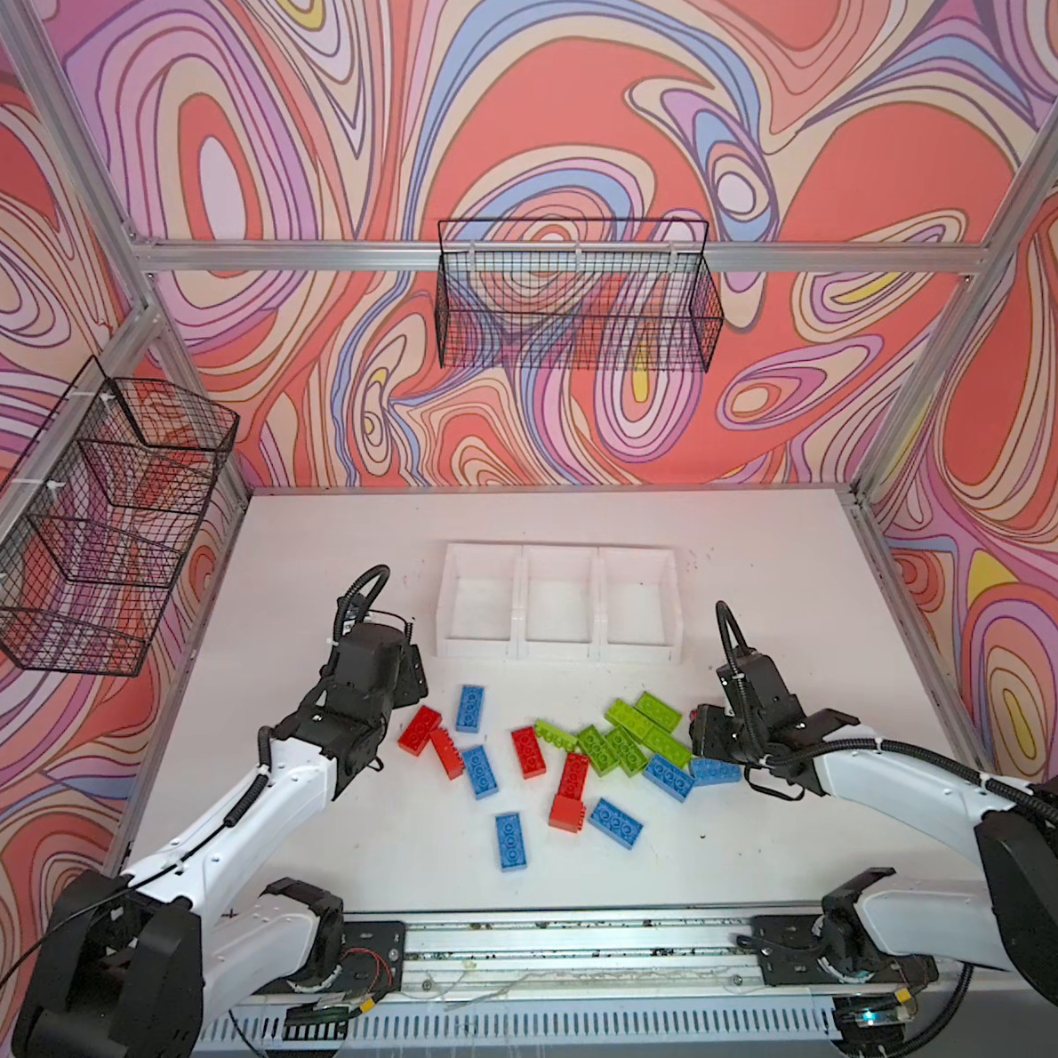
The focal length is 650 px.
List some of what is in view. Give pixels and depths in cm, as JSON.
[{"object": "blue lego", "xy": [484, 781], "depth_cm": 86.1}, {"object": "blue lego", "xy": [471, 701], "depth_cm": 94.3}, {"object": "green lego left small", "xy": [565, 742], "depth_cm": 89.6}, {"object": "red lego", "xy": [570, 802], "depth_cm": 84.2}, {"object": "blue lego", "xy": [511, 837], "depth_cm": 81.8}, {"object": "blue lego", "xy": [606, 816], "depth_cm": 83.5}]
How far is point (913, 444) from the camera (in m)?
1.147
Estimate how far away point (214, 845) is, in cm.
46.9
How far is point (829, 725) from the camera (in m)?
0.653
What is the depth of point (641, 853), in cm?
82.7
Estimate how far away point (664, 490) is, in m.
1.271
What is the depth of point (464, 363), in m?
1.090
